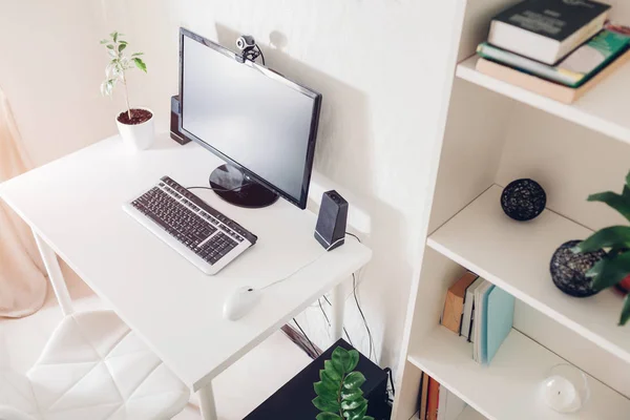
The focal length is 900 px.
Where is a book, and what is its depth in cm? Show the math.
Pixel: (481, 322)
Edges: (479, 362), (484, 281)
Size in pixels = √((484 − 479)² + (362 − 281)²) = 81 px
Real size ≈ 20.4 cm
Depth = focal length × real size ÷ size in pixels = 900 × 20.4 ÷ 81 = 226.7 cm
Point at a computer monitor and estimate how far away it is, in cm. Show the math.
Pixel: (247, 123)
Edges: (182, 28), (306, 205)
Size in pixels = √((306 − 182)² + (205 − 28)²) = 216 px
Real size ≈ 60.6 cm
Depth = focal length × real size ÷ size in pixels = 900 × 60.6 ÷ 216 = 252.5 cm
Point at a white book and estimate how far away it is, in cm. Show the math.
Pixel: (469, 308)
Edges: (463, 336), (477, 277)
Size in pixels = √((477 − 463)² + (336 − 277)²) = 61 px
Real size ≈ 15.7 cm
Depth = focal length × real size ÷ size in pixels = 900 × 15.7 ÷ 61 = 231.6 cm
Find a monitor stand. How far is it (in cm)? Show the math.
Pixel: (240, 188)
Edges: (210, 174), (273, 203)
Size in pixels = √((273 − 210)² + (203 − 174)²) = 69 px
Real size ≈ 20.4 cm
Depth = focal length × real size ÷ size in pixels = 900 × 20.4 ÷ 69 = 266.1 cm
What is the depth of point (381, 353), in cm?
286.6
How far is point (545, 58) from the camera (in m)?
1.74
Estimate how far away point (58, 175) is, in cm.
267.7
